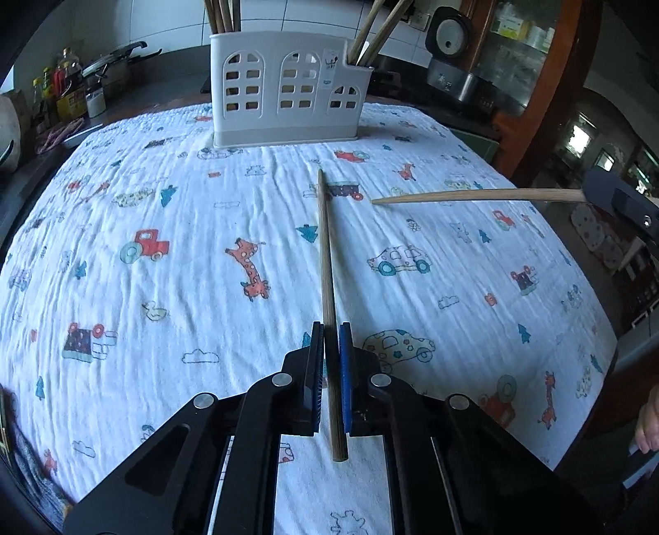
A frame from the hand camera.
Comparing how far the wooden chopstick at (325, 247) and pixel (389, 206) are from the camera, the farther is pixel (389, 206).
Comparing how far the cartoon-print cloth at (165, 288) and the white house-shaped utensil holder at (288, 87) are from the camera, the farther is the white house-shaped utensil holder.
Comparing how far pixel (156, 261) and pixel (274, 398) are from the camera, the farther is pixel (156, 261).
Comparing how far pixel (194, 246) and pixel (304, 64) are from the camera, the farther is pixel (304, 64).
Comparing how far pixel (189, 252) and pixel (251, 96) are from the camera, the farther is pixel (251, 96).
The estimated distance from the wooden chopstick at (325, 247) to the white house-shaped utensil holder at (288, 87) is 20 cm.
